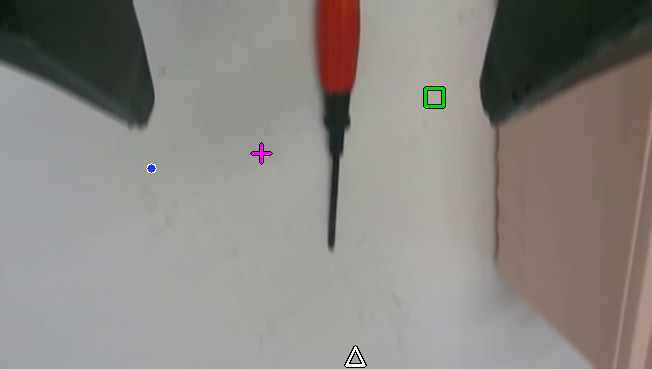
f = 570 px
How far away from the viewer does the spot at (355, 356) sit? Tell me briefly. The spot at (355, 356) sits 43.0 centimetres from the camera.
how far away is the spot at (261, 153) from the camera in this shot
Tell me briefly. The distance from the camera to the spot at (261, 153) is 32.3 centimetres.
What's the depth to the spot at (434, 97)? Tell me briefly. From the viewpoint of this photo, the spot at (434, 97) is 35.5 centimetres away.
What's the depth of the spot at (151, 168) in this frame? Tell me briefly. Looking through the camera, the spot at (151, 168) is about 30.0 centimetres away.
